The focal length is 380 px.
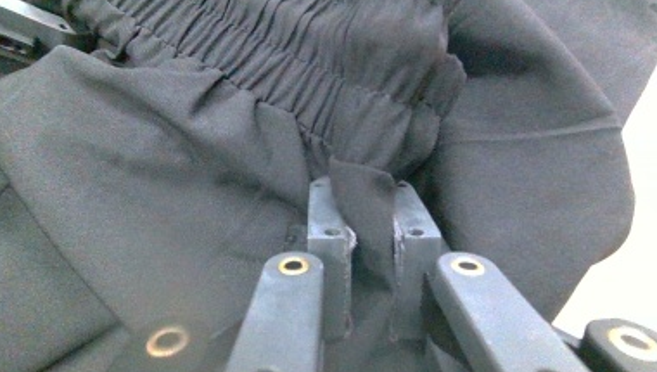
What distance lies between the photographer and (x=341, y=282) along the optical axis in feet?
0.26

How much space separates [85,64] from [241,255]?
8.7 cm

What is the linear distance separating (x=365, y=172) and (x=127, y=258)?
7.9cm

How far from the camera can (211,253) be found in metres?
0.12

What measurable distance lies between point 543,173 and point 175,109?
0.12 m

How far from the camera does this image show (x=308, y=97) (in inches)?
5.14

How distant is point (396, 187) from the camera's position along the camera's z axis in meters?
0.10

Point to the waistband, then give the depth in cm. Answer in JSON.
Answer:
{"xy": [305, 49], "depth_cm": 13.8}

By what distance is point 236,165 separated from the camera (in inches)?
4.95

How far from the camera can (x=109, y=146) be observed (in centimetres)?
12.7

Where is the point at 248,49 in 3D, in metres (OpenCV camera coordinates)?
(-0.031, -0.053, 0.146)

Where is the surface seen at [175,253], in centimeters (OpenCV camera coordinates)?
(-4.8, 2.1, 11.6)

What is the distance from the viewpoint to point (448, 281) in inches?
2.57

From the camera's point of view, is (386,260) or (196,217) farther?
(196,217)

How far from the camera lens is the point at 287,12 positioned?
0.463 feet

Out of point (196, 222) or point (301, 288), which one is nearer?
point (301, 288)

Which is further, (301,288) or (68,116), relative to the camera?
(68,116)
